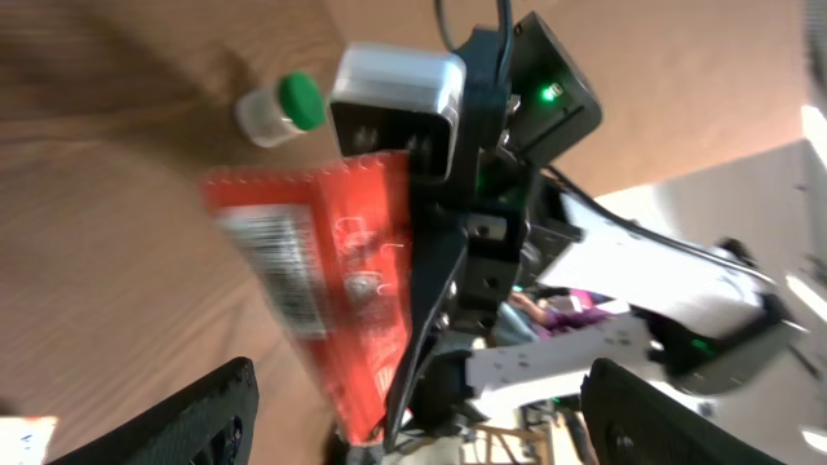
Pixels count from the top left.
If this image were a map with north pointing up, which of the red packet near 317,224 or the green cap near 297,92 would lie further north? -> the green cap
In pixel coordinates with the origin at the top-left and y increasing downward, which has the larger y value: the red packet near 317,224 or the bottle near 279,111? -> the red packet
